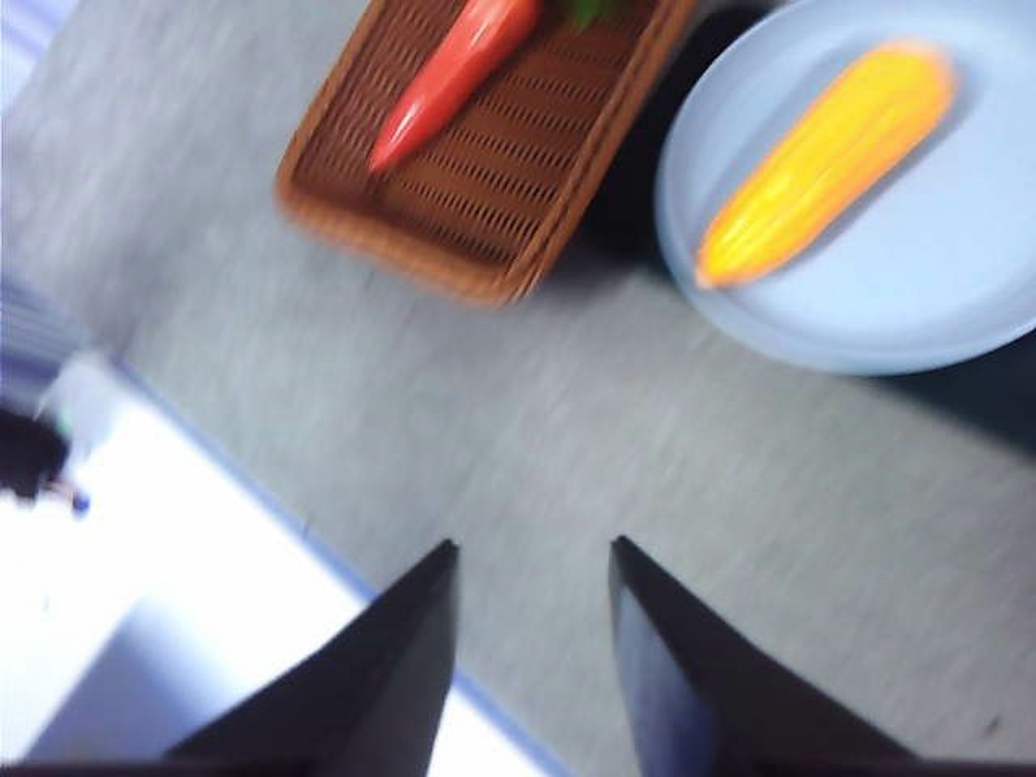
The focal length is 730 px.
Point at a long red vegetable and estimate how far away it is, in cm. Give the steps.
Location: (445, 73)
Edges: (428, 62), (468, 99)
Apparent size = sqrt((468 - 428)^2 + (99 - 62)^2) = 54 px
Actual size ≈ 3.0 cm
Depth = focal length * actual size / apparent size = 730 * 3.0 / 54 = 40.6 cm
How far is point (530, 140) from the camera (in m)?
0.419
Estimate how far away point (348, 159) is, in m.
0.439
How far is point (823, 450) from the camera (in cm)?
33.3
